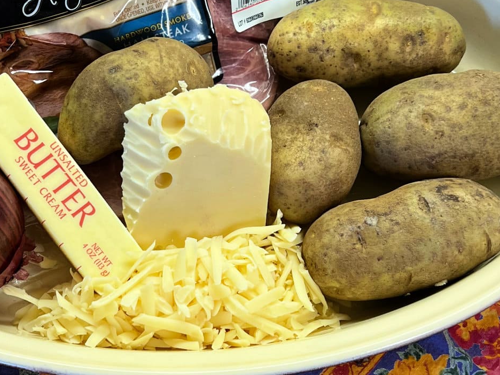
Question: Give me the range from the camera to the stick of butter seen at (49, 179). Roughly is fine.
Answer: Its depth is about 39 cm.

Question: I'm curious how long the shredded cheese pile seen at (191, 297) is. Roughly is fine.
Answer: About 14 cm.

